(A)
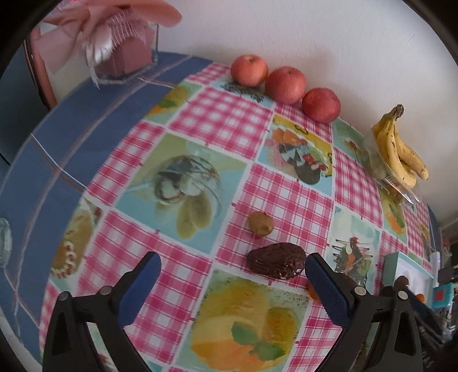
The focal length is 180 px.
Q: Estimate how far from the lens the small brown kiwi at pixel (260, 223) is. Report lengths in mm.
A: 166 millimetres or so.
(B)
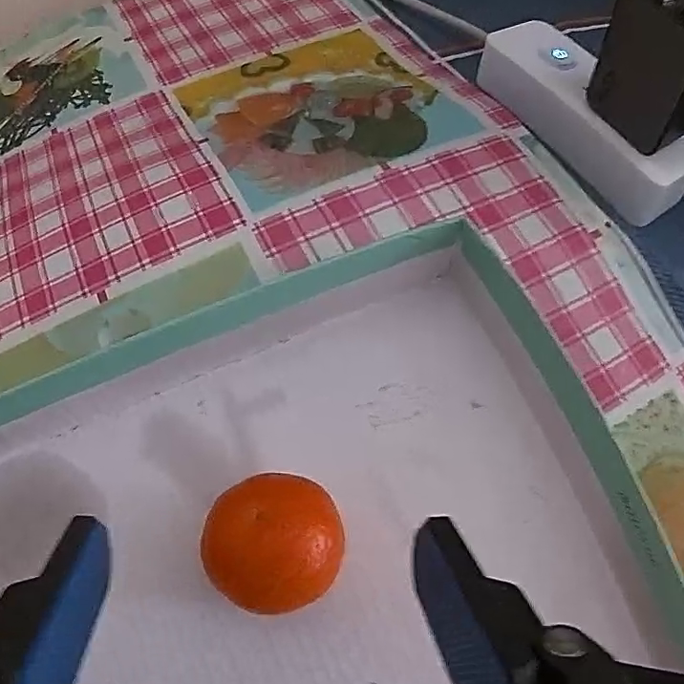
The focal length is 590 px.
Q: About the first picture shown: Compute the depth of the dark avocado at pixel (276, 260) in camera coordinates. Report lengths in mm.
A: Estimated at 146 millimetres.
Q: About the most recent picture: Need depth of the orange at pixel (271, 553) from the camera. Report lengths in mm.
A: Somewhere near 144 millimetres.
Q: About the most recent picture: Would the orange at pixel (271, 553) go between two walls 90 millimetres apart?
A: Yes
